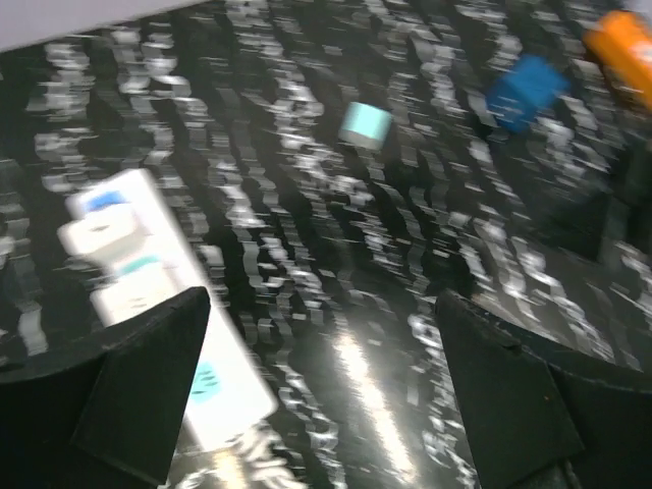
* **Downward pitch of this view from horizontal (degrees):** 74 degrees
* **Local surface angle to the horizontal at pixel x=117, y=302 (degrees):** 5 degrees
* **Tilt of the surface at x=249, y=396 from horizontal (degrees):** 4 degrees
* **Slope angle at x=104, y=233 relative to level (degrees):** 2 degrees
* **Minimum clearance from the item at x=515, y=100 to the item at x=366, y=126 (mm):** 133 mm
